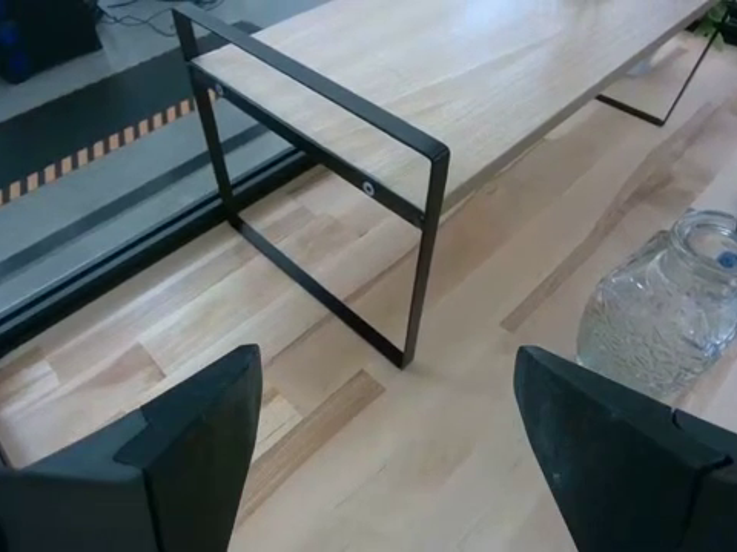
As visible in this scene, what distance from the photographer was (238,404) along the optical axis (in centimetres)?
8.6

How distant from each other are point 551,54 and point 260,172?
243 mm

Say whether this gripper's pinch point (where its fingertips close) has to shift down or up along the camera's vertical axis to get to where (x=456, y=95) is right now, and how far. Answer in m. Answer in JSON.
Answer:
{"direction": "up", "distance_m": 0.115}

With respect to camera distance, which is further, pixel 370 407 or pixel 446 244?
pixel 446 244

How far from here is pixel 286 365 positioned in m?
0.336

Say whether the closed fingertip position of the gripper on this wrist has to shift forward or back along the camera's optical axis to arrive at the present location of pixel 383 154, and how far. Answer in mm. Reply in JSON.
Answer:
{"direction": "forward", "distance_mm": 128}

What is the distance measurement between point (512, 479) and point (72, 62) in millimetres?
2557

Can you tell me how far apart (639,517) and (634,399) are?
18mm

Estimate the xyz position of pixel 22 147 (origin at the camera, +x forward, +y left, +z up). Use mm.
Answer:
(1809, 1312, 486)

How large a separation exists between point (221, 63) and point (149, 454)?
0.276 m

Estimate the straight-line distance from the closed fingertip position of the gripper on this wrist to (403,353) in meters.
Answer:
0.214

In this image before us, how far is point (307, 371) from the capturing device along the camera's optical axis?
0.332 m

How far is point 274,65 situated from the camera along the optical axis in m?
0.229

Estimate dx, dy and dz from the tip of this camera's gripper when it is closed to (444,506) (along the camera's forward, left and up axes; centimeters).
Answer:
(16.9, -3.7, -11.0)

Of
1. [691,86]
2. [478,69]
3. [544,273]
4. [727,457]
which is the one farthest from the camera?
[691,86]

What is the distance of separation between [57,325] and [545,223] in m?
0.386

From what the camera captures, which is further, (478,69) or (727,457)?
(478,69)

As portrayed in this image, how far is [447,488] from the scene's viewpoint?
11.20 inches

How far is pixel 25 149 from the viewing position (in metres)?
1.802

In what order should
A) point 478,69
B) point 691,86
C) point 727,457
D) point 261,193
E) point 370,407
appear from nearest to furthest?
point 727,457 → point 478,69 → point 370,407 → point 261,193 → point 691,86

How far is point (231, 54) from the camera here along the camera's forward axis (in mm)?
292

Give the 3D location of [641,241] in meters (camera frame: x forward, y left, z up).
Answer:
(0.385, -0.206, 0.026)

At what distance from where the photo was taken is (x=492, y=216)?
0.408 meters

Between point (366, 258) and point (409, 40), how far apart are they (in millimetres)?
158

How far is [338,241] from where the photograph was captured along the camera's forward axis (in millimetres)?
400

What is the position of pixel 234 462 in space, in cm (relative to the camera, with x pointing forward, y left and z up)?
(8.5, 2.4, -3.3)

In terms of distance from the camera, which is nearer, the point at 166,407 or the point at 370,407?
the point at 166,407
